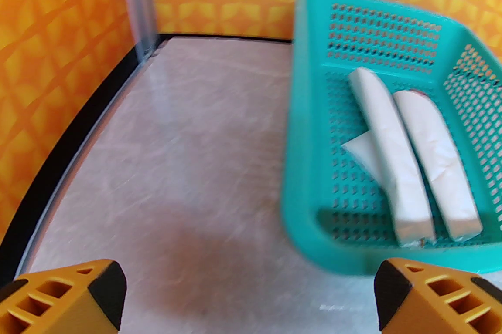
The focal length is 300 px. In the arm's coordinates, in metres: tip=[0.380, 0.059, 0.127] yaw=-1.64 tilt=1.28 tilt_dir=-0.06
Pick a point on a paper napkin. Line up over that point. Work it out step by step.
Paper napkin: at (391, 159)
Going straight down, the gripper lands at: (234, 316)
Offset right in the image ≈ 0.135 m
Offset up in the image ≈ 0.106 m
Image right, in the arm's axes = (cos(yaw), sin(yaw)) = (cos(-1.64), sin(-1.64)) = (-0.069, -0.998)
Image up, in the arm's axes = (-sin(yaw), cos(yaw)) = (0.998, -0.069)
Move = offset right × image right + offset up × image up = 0.135 × (-0.069, -0.998) + 0.106 × (0.998, -0.069) = (0.096, -0.142) m
Goal = tip + move = (0.380, 0.059) + (0.096, -0.142) = (0.476, -0.083) m
Distance to move = √(0.096² + (-0.142)²) = 0.171 m
Already lined up (within 0.02 m)? 0.171 ≥ 0.02, so no
